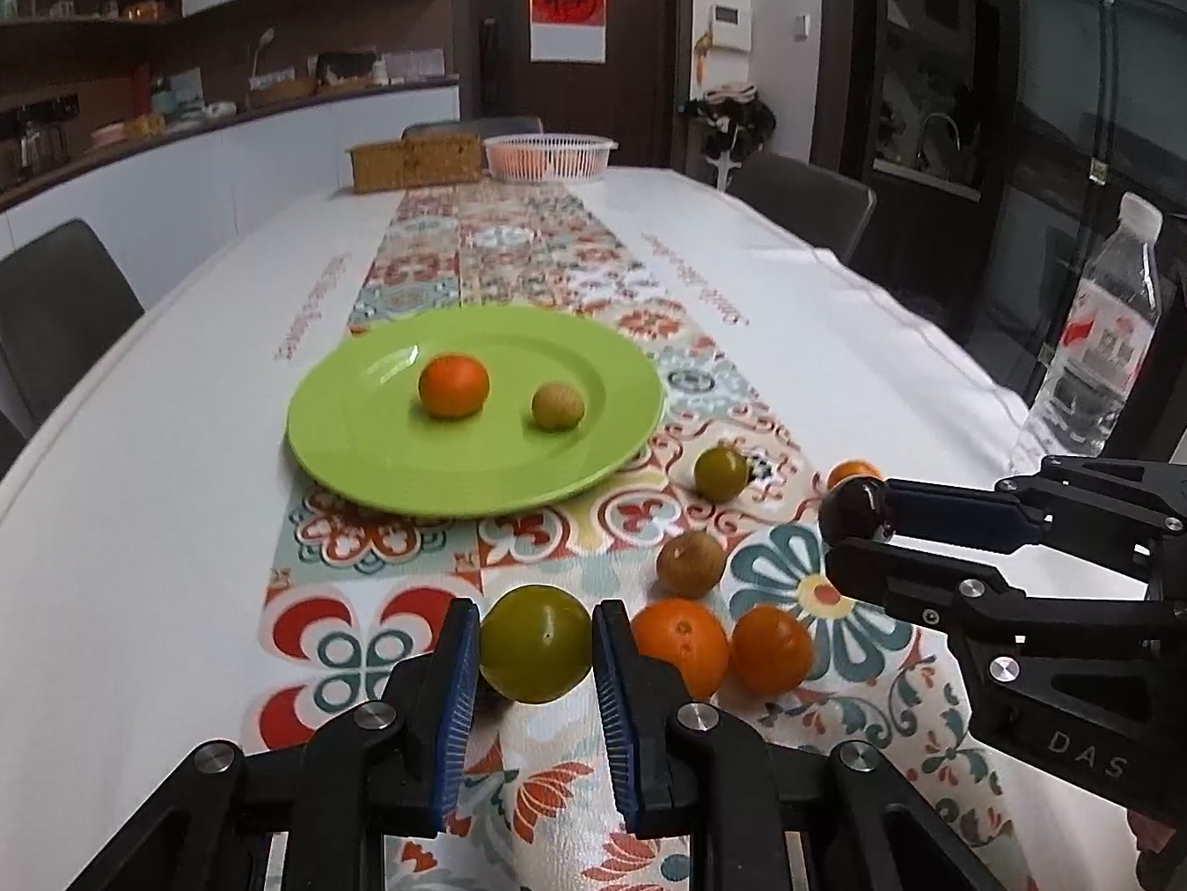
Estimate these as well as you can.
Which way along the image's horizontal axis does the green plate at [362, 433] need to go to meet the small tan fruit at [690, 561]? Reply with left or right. right
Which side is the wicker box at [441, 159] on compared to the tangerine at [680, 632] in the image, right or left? left
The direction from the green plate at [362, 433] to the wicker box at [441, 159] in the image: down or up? up
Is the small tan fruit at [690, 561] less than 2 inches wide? yes
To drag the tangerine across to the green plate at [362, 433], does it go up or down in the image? up
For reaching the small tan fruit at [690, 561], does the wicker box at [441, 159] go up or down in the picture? down
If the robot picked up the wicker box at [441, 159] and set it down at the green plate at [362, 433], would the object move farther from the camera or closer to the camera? closer
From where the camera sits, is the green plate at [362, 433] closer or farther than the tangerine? farther
